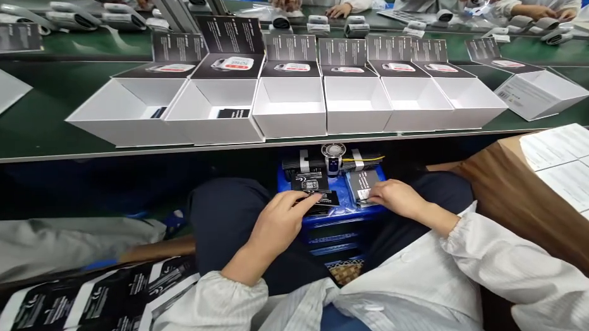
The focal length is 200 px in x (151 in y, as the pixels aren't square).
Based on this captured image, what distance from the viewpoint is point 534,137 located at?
0.920ft

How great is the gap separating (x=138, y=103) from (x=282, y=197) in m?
0.366

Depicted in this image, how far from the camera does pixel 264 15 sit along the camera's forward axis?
705 mm

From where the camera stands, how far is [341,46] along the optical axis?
41.1 cm

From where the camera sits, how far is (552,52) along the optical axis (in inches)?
21.27

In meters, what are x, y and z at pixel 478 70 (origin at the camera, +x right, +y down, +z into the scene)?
(1.131, -0.771, 0.889)

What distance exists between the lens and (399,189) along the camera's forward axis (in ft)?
1.208

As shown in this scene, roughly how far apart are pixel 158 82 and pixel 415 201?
0.588 meters

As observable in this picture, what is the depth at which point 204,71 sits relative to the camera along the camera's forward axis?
377mm

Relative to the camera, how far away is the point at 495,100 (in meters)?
0.286

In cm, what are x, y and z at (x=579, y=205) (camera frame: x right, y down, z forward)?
(42.5, 8.8, 21.4)

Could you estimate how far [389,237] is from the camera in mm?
438

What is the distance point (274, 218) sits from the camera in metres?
0.343

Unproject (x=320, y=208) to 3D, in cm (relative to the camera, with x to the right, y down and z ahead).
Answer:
(6.5, 13.3, 48.8)
